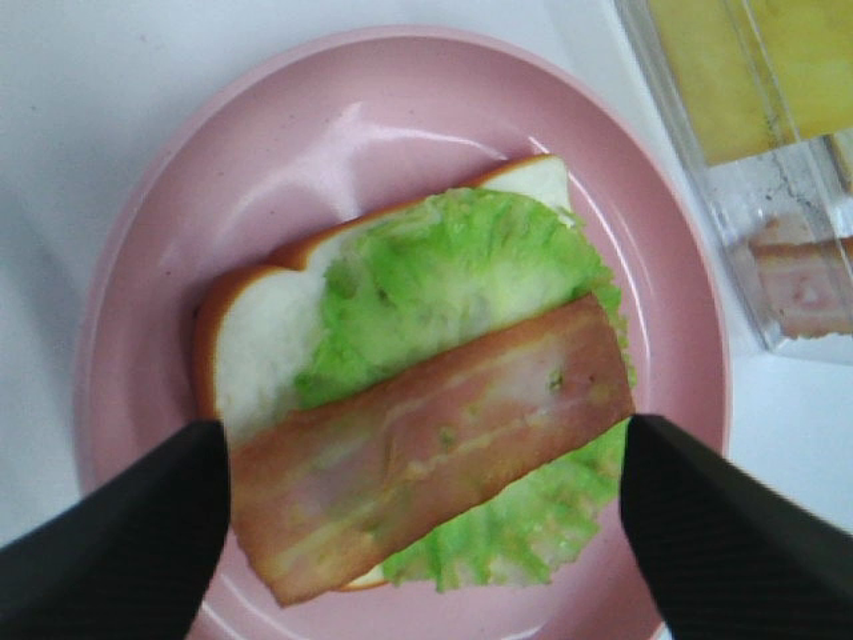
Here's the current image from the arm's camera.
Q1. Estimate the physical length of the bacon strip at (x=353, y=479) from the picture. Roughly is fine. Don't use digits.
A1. twelve centimetres

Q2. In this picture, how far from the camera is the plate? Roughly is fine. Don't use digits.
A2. twenty centimetres

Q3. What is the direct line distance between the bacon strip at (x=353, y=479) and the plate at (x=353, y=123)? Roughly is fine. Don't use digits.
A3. ten centimetres

